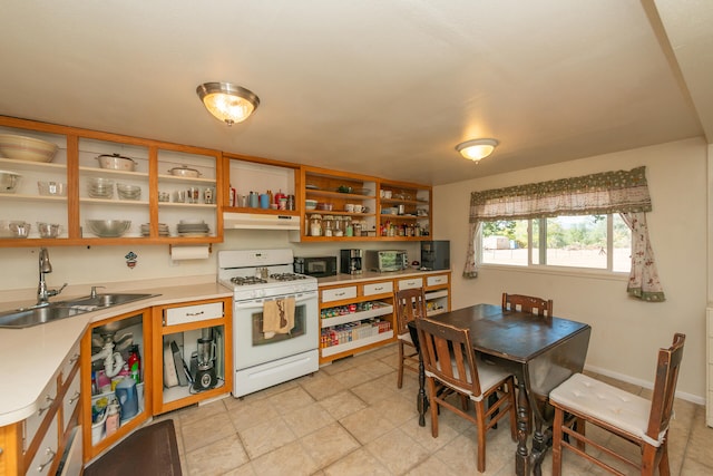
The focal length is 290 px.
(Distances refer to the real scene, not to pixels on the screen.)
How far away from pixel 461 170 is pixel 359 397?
2817 millimetres

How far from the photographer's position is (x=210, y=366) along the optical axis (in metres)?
2.56

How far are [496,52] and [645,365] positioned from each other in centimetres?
329

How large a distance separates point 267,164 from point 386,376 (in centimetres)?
260

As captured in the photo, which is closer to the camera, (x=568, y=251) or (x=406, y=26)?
(x=406, y=26)

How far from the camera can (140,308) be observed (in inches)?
83.9

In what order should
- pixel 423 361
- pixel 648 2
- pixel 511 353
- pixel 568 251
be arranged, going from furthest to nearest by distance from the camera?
1. pixel 568 251
2. pixel 423 361
3. pixel 511 353
4. pixel 648 2

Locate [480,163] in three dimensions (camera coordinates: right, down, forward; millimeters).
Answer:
(1423, -855, 3299)

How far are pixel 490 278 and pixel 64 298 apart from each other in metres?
4.49

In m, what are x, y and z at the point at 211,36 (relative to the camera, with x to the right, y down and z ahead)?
(-0.62, -0.86, 1.23)

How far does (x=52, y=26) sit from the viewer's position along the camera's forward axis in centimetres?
117

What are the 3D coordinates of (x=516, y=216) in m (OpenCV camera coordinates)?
(1.99, -0.26, 3.58)

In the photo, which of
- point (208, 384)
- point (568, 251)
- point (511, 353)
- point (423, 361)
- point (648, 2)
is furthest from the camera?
point (568, 251)

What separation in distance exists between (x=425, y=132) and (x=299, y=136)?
1.05m

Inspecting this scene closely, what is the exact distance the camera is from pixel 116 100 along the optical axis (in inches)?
71.2

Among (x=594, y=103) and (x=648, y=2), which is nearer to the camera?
(x=648, y=2)

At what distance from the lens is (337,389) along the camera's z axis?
8.92 ft

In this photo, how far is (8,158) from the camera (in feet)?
6.68

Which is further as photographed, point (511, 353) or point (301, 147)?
point (301, 147)

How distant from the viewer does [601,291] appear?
302 centimetres

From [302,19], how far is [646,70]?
5.67 ft

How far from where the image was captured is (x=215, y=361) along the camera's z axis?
271 centimetres

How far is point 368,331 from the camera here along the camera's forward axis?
3.52 meters
